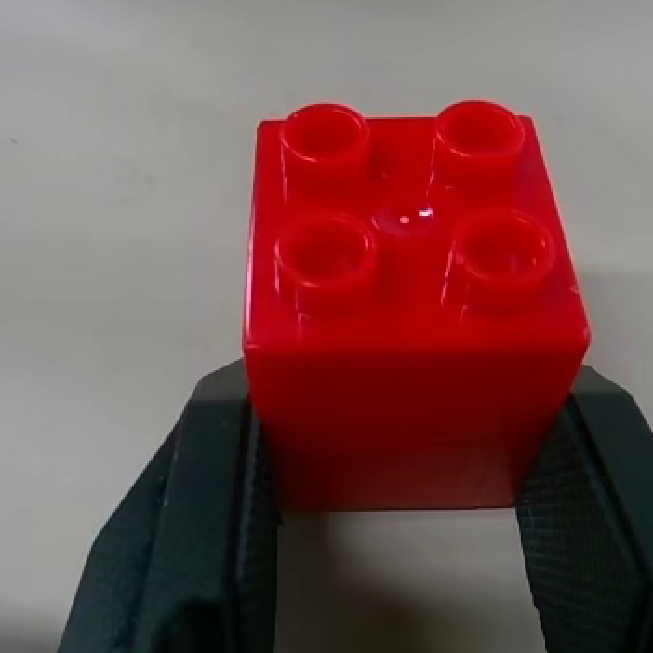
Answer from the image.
<question>Can I get the width of the red cube, in inches?</question>
<answer>1.2 in</answer>
<question>What's the span of the red cube along its longest direction, in inches?</question>
<answer>1.8 in</answer>
